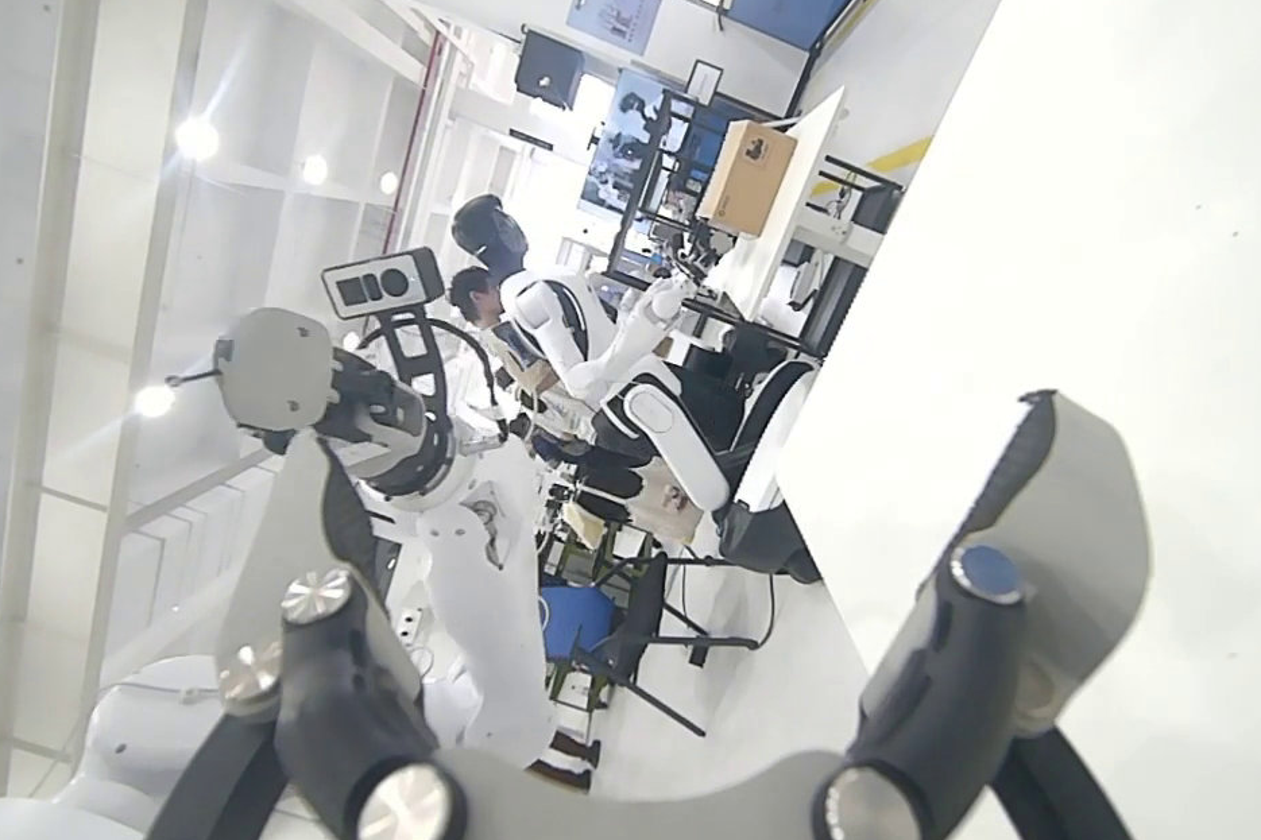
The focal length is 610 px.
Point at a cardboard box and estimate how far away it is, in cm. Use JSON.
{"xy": [742, 186], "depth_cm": 189.1}
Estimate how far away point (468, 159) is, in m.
5.20
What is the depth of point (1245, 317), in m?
0.22
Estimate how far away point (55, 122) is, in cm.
278.3
